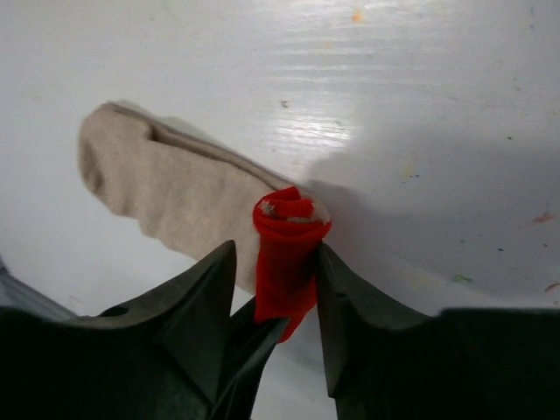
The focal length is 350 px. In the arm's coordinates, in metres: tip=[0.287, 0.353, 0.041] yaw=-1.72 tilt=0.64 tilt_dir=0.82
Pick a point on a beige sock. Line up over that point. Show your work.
Beige sock: pixel (191, 192)
Going straight down, the gripper lands at: (274, 250)
Offset right in the image ≈ -0.069 m
Offset up in the image ≈ 0.001 m
Image right, in the arm's axes = (cos(yaw), sin(yaw)) = (cos(-1.72), sin(-1.72)) = (-0.149, -0.989)
Image up, in the arm's axes = (-sin(yaw), cos(yaw)) = (0.989, -0.149)
Move = offset right × image right + offset up × image up = -0.069 × (-0.149, -0.989) + 0.001 × (0.989, -0.149) = (0.011, 0.068) m
Goal = tip + move = (0.287, 0.353) + (0.011, 0.068) = (0.298, 0.421) m
Length of the move = √(0.011² + 0.068²) = 0.069 m
Lined up to begin with (within 0.02 m)? 0.069 ≥ 0.02, so no
